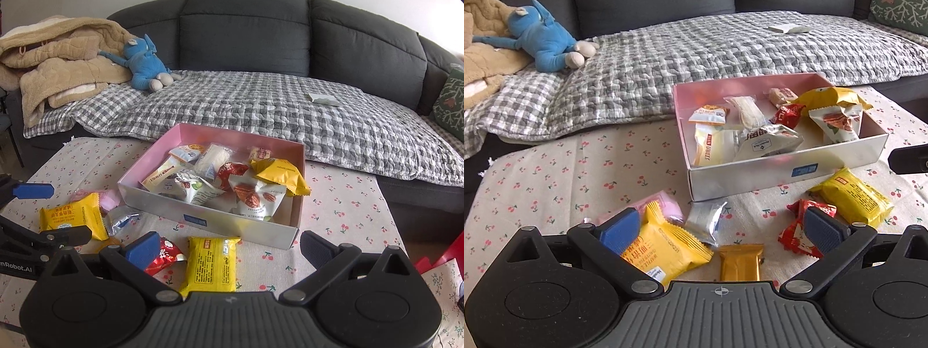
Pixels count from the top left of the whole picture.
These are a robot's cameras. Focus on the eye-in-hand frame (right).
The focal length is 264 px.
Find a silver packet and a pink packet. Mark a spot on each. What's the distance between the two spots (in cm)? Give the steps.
Silver packet: at (705, 219), depth ≈ 24.3 cm
Pink packet: at (671, 207), depth ≈ 24.8 cm
Difference across the image ≈ 3.5 cm
Depth difference = 24.8 - 24.3 = 0.5 cm
Total distance = sqrt(difference across the image^2 + depth difference^2) = sqrt(3.5^2 + 0.5^2) = 3.5 cm
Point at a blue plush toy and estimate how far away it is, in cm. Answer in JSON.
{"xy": [542, 39], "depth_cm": 53.4}
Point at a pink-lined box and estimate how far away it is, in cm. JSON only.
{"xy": [787, 172], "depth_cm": 27.7}
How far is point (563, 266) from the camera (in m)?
0.062
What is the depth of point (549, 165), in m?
0.334
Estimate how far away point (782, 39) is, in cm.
51.1
